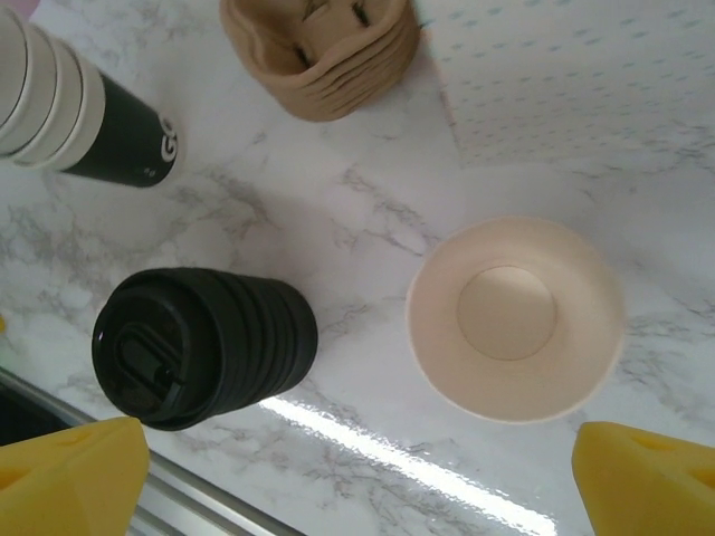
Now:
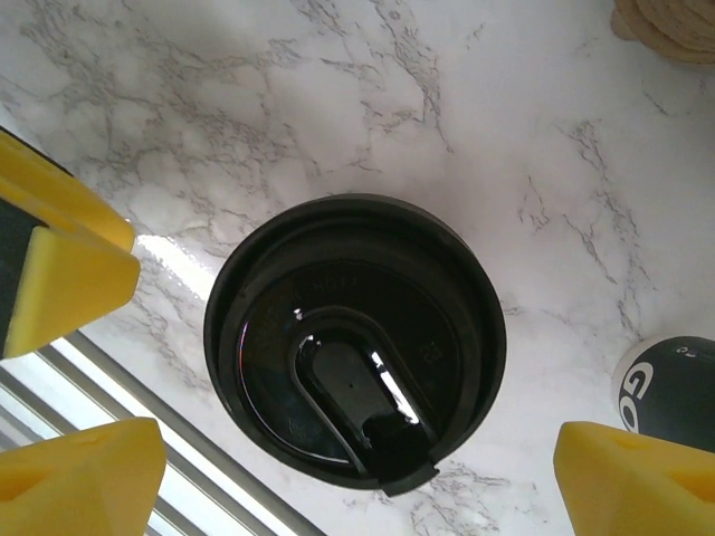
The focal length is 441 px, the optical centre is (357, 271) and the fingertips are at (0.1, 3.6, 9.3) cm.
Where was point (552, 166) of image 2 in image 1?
[342, 205]
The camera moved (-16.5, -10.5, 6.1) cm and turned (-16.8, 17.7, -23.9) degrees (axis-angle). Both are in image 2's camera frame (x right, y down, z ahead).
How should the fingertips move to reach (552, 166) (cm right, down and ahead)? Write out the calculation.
In image 1: (342, 205)
Lens distortion: small
Corrected for the turn = (342, 205) rotated by (16.8, -17.7, 23.9) degrees = (258, 26)
Disparity in x = 258 − 552 = -294 px
Pixels from centre = 258 − 357 = -99 px
Depth = (focal length × move right − pixels from centre × move ahead) ÷ disparity = (441 × (-16.5) − (-99) × 6.1) ÷ (-294) = (-7276.5 − (-603.9)) ÷ (-294) = -6672.6 ÷ (-294) = 22.7 cm
Right of the camera = (x − centre x) × depth ÷ focal length = (552 − 357) × 22.7 ÷ 441 = 10.0 cm
Down from the camera = (y − centre y) × depth ÷ focal length = (166 − 271) × 22.7 ÷ 441 = -5.4 cm
Offset = (right, down, depth) − fingertips = (10.0, -5.4, 22.7) − (0.1, 3.6, 9.3) = (9.9, -9.0, 13.4) cm
Would the fingertips close on that exact spot? no
